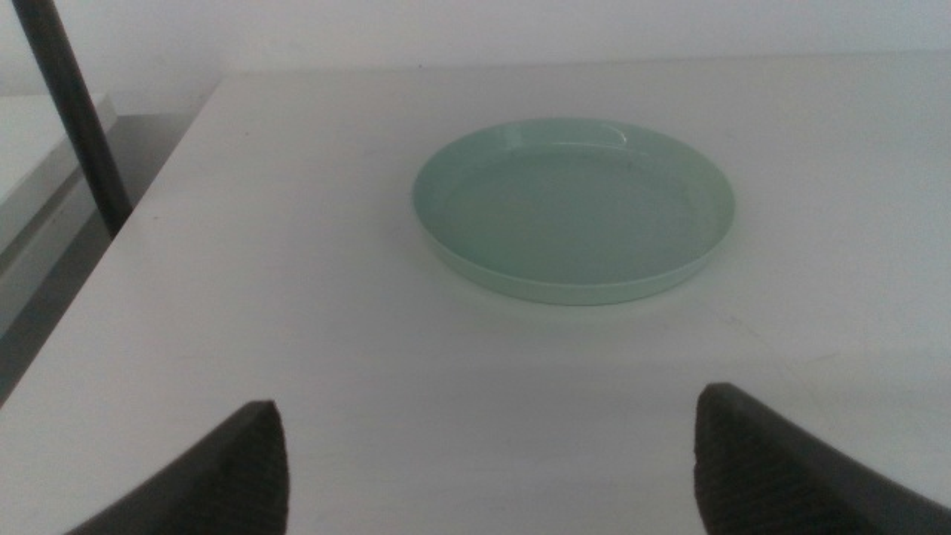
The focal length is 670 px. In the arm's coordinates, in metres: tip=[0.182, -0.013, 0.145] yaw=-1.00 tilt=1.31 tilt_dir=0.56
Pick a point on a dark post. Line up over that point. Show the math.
Dark post: at (75, 110)
Spot straight below the gripper: below the image
Error right in the image: about -0.226 m
Error up in the image: about 0.283 m
Image right, in the arm's axes = (cos(yaw), sin(yaw)) = (cos(-1.00), sin(-1.00)) = (0.540, -0.841)
Image up, in the arm's axes = (-sin(yaw), cos(yaw)) = (0.841, 0.540)
Move = error right * image right + error up * image up = -0.226 * (0.540, -0.841) + 0.283 * (0.841, 0.540) = (0.116, 0.343) m
Goal = tip + move = (0.182, -0.013) + (0.116, 0.343) = (0.298, 0.330) m
Length of the move = sqrt(0.116^2 + 0.343^2) = 0.362 m
Already lined up (within 0.02 m)? 0.362 >= 0.02, so no
